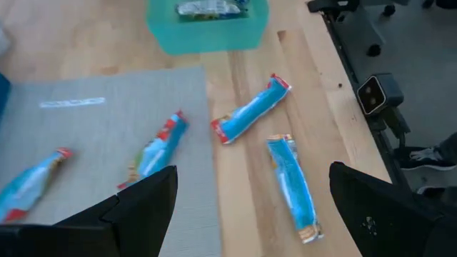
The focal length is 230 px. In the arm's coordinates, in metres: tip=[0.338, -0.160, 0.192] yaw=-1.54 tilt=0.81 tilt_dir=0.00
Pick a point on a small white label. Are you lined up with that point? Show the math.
Small white label: pixel (89, 101)
Where the gripper would land if lowered straight down: (234, 218)
Error right in the image ≈ -0.229 m
Error up in the image ≈ 0.174 m
Image right, in the arm's axes = (cos(yaw), sin(yaw)) = (cos(-1.54), sin(-1.54)) = (0.031, -1.000)
Image up, in the arm's axes = (-sin(yaw), cos(yaw)) = (1.000, 0.031)
Move = error right × image right + error up × image up = -0.229 × (0.031, -1.000) + 0.174 × (1.000, 0.031) = (0.167, 0.234) m
Target = tip + move = (0.338, -0.160) + (0.167, 0.234) = (0.505, 0.074) m
Distance to move = √(0.167² + 0.234²) = 0.287 m
Lined up (within 0.02 m)? 0.287 ≥ 0.02, so no
